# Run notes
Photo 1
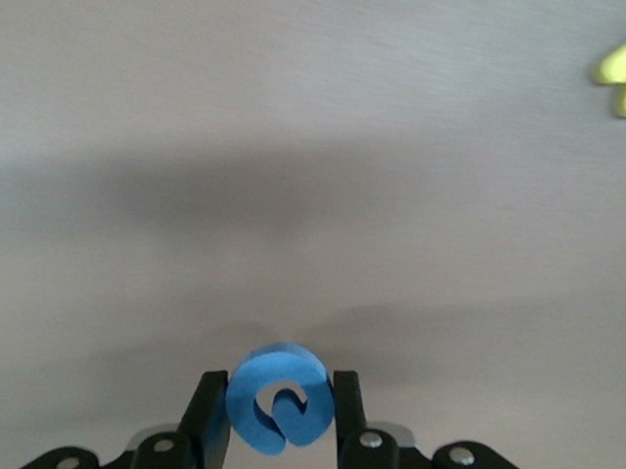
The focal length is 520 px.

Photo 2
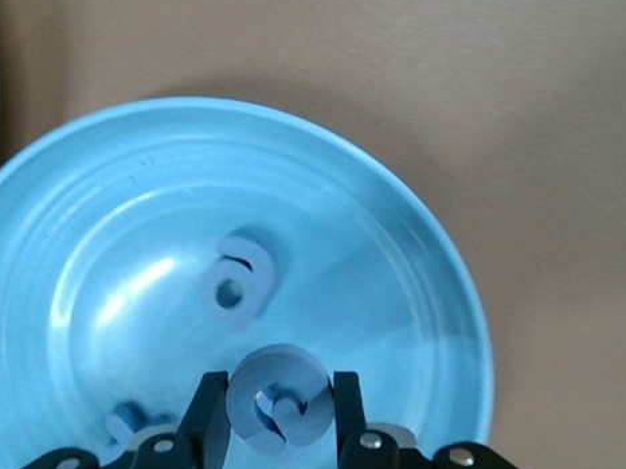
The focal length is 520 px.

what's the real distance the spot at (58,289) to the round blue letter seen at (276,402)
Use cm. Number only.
11.1
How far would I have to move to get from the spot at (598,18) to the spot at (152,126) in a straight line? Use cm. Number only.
15.7
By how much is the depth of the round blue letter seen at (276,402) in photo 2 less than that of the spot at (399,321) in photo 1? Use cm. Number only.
4.7
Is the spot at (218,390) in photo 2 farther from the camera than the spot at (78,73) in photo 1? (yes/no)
no
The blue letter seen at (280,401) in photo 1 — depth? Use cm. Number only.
15.1
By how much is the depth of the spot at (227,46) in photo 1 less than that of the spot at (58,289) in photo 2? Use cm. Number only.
3.1
